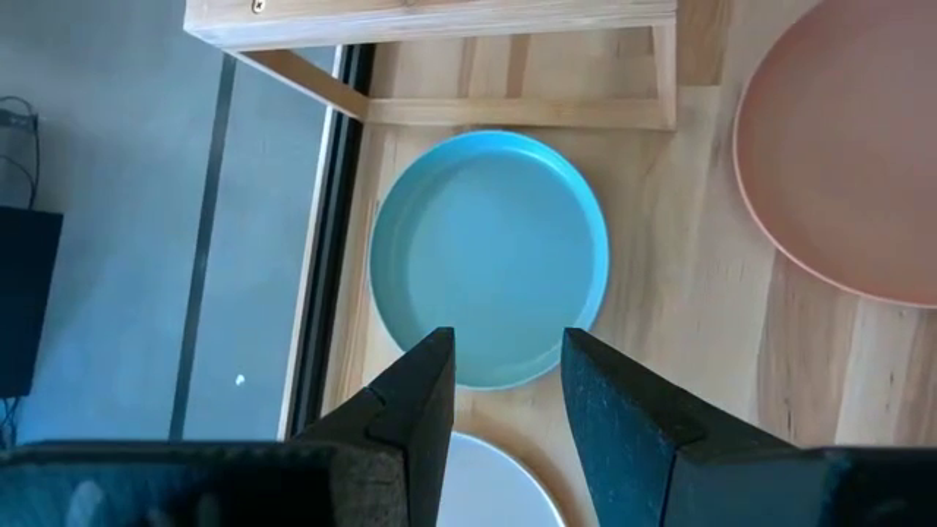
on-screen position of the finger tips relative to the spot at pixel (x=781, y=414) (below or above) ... above
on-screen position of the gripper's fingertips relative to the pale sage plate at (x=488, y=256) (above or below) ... below
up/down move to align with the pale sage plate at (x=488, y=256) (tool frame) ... 6 cm down
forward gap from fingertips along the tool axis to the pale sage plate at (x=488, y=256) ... 24 cm
